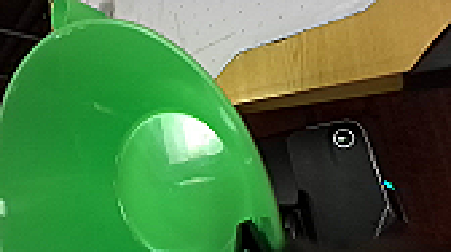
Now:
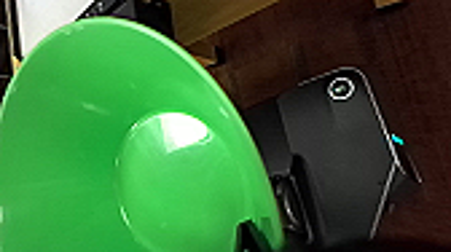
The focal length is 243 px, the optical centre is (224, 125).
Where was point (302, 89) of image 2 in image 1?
[310, 132]
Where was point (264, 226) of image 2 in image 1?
on the gripper
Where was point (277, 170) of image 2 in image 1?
[284, 199]
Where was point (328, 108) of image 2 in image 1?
[332, 153]
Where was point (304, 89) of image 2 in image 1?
[312, 133]
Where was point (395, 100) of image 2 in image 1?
[389, 141]
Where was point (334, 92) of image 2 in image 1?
[338, 140]
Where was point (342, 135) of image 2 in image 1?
[343, 178]
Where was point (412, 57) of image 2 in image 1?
[405, 105]
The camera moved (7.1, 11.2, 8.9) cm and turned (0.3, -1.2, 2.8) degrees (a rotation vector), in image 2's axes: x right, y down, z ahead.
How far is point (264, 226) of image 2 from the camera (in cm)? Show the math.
Match in image 1: it moves with the camera, so can't triangulate
Depth by eye: about 12.9 cm
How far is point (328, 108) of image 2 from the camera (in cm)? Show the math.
Match in image 1: (332, 153)
Lens distortion: small
With the camera's turn undone = (332, 153) rotated by (-0.3, 1.2, -2.8) degrees = (340, 149)
Parallax in y = 149 - 108 = 41 px
Pixels from centre = 149 - 125 = 24 px
Depth = (focal length * move down - pixels from centre * move ahead) / parallax = (243 * 11.2 - 24 * 8.9) / 41 = (2721.6 - 213.6) / 41 = 2508 / 41 = 61.2 cm
